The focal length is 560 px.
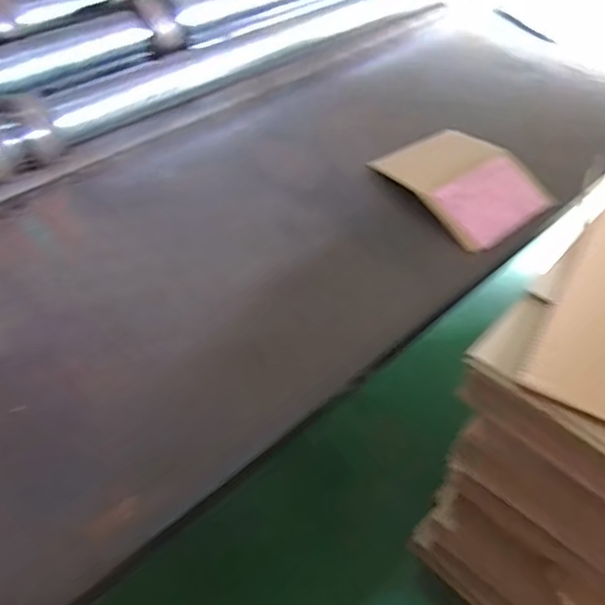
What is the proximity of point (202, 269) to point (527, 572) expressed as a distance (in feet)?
2.529

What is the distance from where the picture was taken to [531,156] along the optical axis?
112.5 centimetres

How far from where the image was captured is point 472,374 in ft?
2.380

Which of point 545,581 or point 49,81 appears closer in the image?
point 545,581

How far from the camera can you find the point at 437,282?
38.60 inches

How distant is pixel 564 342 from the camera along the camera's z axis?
2.247 feet

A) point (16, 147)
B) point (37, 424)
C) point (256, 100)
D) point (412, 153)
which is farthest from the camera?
point (256, 100)

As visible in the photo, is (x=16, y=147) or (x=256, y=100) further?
(x=256, y=100)

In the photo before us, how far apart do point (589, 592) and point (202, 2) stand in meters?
1.383

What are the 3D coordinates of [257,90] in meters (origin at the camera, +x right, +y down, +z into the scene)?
(-0.094, -0.490, 1.320)

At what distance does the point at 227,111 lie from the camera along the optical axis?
51.14 inches

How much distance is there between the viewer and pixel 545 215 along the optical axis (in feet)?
3.459

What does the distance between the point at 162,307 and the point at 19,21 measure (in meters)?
0.751

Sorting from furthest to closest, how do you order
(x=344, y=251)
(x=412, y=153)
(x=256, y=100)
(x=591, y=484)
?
(x=256, y=100) > (x=412, y=153) > (x=344, y=251) > (x=591, y=484)

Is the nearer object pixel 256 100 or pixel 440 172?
pixel 440 172

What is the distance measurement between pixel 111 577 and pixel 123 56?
1004mm

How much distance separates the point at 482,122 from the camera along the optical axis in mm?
1205

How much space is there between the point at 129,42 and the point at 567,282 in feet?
3.403

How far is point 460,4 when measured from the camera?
1.563 m

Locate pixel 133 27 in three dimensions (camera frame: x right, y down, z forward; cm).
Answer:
(-35.2, -59.6, 128.4)

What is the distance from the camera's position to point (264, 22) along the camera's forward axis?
1.312 metres

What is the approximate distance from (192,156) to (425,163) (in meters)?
0.495

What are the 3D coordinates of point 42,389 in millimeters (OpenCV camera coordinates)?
(-355, 121, 869)
